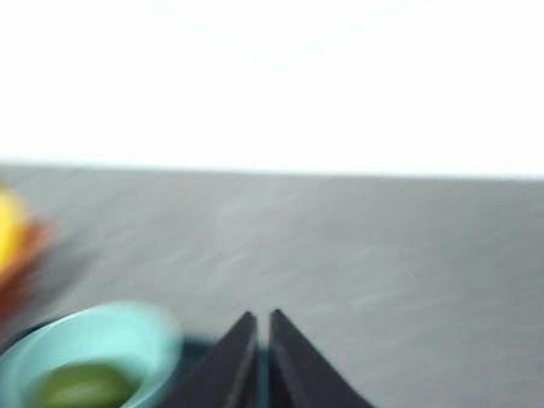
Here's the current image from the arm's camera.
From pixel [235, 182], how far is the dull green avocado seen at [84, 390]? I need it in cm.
Roughly 41.7 centimetres in a straight line.
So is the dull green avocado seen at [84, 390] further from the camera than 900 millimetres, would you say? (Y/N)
N
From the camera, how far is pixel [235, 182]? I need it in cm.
Maybe 74.6 centimetres.
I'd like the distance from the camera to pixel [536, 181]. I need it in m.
The camera is 0.683 metres from pixel [536, 181].
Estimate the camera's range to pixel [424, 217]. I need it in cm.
Maybe 63.3 centimetres.
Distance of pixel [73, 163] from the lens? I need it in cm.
Roughly 84.4 centimetres from the viewpoint.
